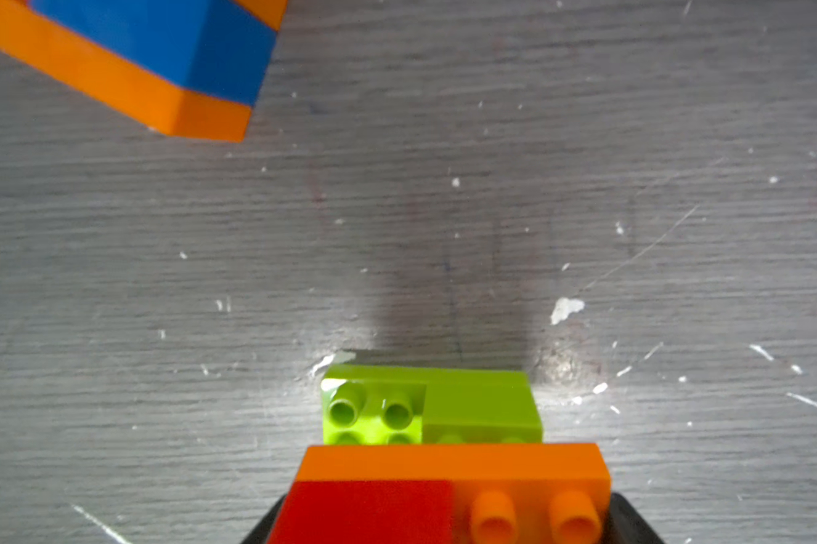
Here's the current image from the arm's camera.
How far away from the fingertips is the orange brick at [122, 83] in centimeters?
Approximately 11.0 cm.
